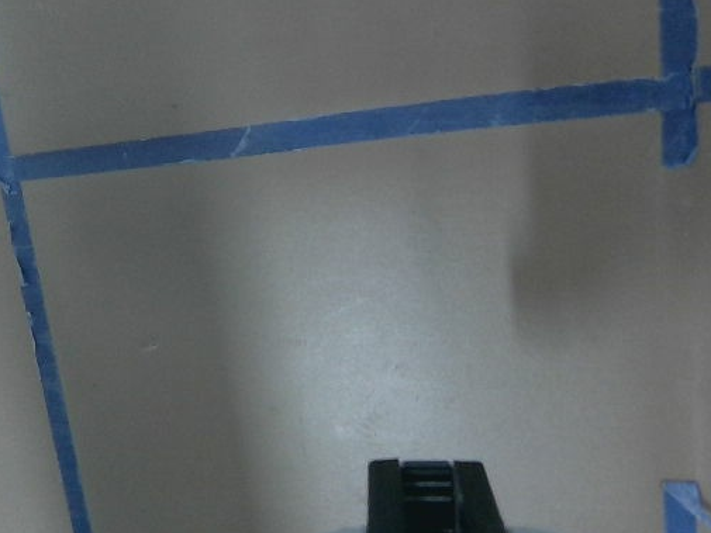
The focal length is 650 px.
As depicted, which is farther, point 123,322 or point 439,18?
point 123,322

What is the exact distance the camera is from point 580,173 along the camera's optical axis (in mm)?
198

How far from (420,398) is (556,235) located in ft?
0.242

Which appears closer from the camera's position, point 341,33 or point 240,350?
point 341,33

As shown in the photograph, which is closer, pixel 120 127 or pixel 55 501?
pixel 120 127

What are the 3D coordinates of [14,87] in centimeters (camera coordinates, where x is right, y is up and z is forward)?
(-12.8, 6.7, 25.0)

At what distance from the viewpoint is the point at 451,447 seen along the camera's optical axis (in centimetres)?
22.9

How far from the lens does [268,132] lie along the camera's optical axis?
0.225 meters

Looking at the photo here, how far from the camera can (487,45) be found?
0.198 meters

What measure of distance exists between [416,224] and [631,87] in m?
0.077

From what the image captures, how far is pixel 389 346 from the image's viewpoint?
0.748 ft

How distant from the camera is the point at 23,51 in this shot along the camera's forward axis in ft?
0.806

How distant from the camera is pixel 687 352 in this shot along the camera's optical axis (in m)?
0.200

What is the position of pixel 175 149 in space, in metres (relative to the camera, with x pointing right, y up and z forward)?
(-0.064, 0.042, 0.236)

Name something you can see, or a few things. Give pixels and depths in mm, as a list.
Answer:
- bearing gear (430, 473): 151 mm

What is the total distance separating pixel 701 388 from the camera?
201mm

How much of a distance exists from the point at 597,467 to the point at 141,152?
19.3cm
